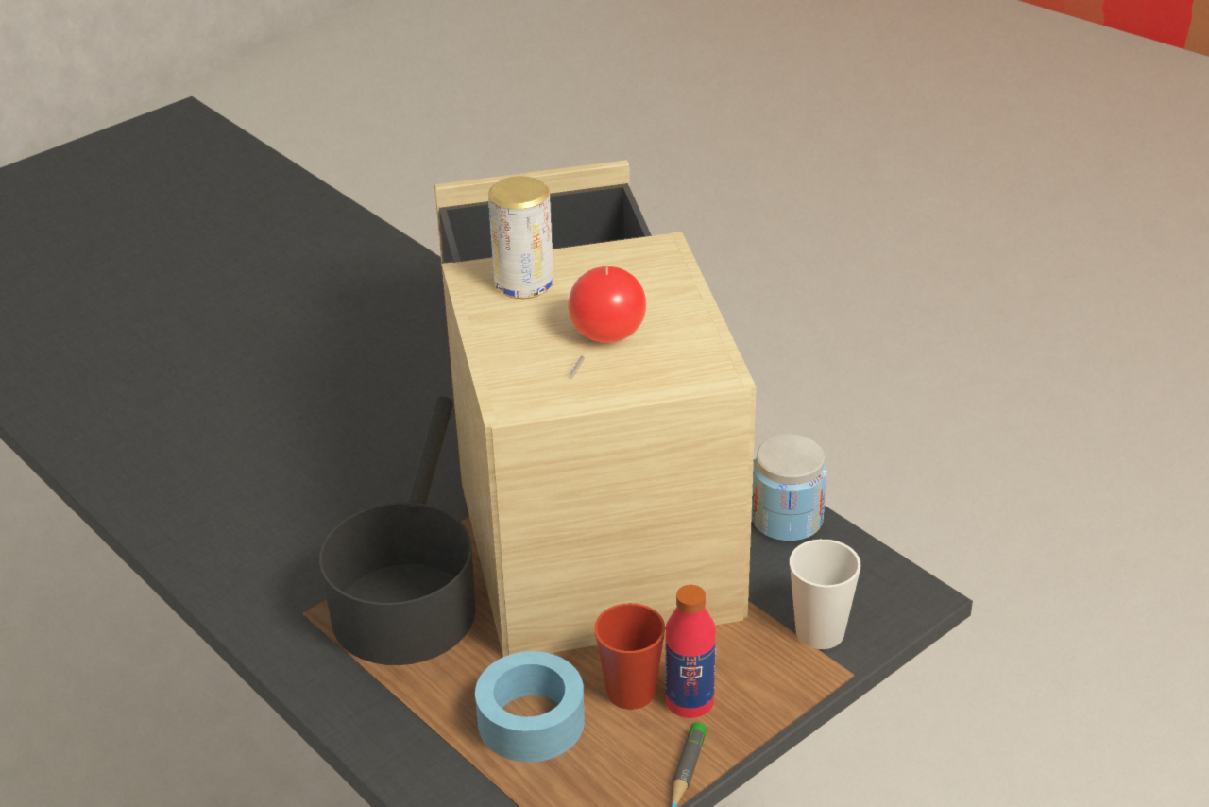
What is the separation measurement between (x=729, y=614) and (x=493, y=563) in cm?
28.2

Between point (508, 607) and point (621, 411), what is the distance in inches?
10.87

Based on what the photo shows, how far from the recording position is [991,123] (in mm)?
4578

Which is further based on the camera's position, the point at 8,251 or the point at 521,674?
the point at 8,251

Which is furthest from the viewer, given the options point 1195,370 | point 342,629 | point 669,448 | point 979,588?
point 1195,370

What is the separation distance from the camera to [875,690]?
9.886 feet

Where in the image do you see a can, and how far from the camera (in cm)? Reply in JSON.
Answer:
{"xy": [520, 236], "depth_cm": 191.0}

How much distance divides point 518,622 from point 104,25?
313.5cm

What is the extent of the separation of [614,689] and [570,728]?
72mm

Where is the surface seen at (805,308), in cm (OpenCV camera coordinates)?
(44.3, -20.9, 392.6)

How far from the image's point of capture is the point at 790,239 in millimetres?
4154

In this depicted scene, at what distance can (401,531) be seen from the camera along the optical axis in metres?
2.07

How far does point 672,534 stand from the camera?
191.7cm

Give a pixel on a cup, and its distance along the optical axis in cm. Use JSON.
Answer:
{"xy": [823, 591], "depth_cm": 191.2}

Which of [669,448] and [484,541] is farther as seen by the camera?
[484,541]

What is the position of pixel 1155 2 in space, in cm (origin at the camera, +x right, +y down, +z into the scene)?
(151.0, -109.9, 487.5)

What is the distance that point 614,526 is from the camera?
6.210 ft

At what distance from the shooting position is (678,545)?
1929 mm

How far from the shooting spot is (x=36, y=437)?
7.615 ft
